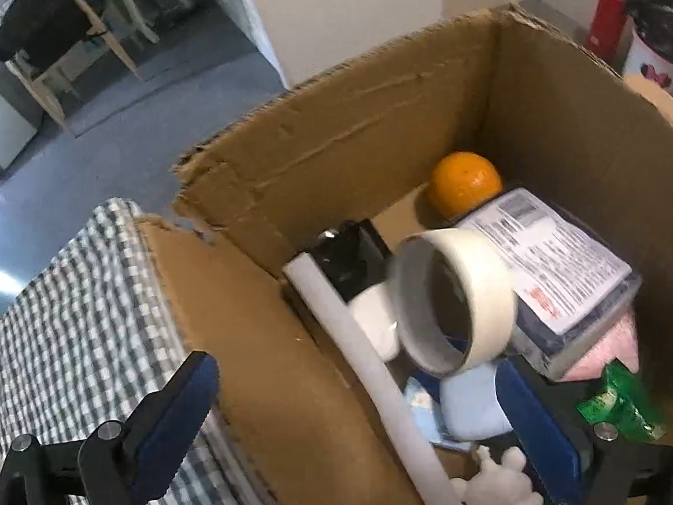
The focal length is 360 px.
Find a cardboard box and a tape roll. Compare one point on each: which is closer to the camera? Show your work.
Cardboard box: pixel (500, 87), depth ≈ 22.3 cm
Tape roll: pixel (490, 301), depth ≈ 16.5 cm
Compare the depths: 16.5 < 22.3
Closer: tape roll
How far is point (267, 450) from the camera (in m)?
0.11
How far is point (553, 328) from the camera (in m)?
0.16
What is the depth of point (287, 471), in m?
0.11
